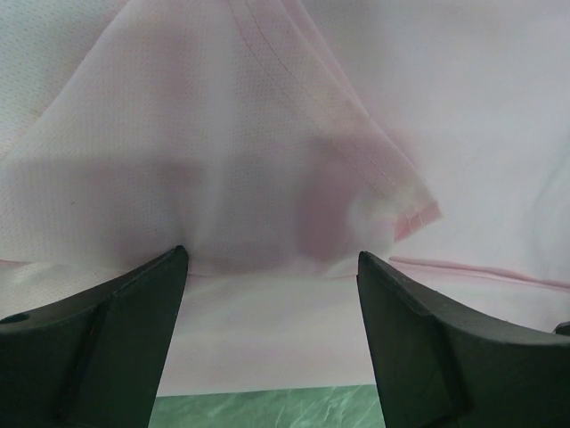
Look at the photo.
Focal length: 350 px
> how far in front of the tool tip is the cloth seen at column 278, row 137, along the approach
[metres] No need to be exact. Digits only.
0.04
